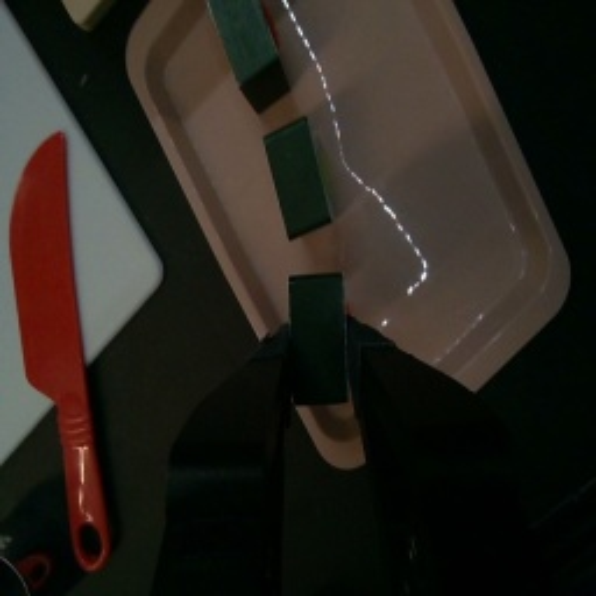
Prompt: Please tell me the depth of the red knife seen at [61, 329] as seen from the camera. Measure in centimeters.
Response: 21.4 centimeters

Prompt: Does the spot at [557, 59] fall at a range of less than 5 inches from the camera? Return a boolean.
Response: False

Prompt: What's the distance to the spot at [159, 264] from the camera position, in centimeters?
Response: 20.8 centimeters

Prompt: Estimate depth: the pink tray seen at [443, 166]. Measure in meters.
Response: 0.186 meters

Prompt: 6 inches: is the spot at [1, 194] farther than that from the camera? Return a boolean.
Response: True

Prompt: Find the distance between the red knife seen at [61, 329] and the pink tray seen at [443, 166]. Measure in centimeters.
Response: 22.6 centimeters

